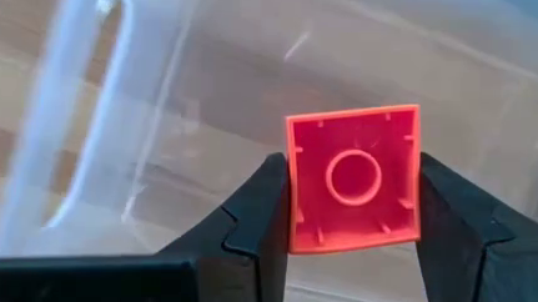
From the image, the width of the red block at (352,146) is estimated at 2.9 centimeters.
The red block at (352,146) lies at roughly 9.4 centimeters from the camera.
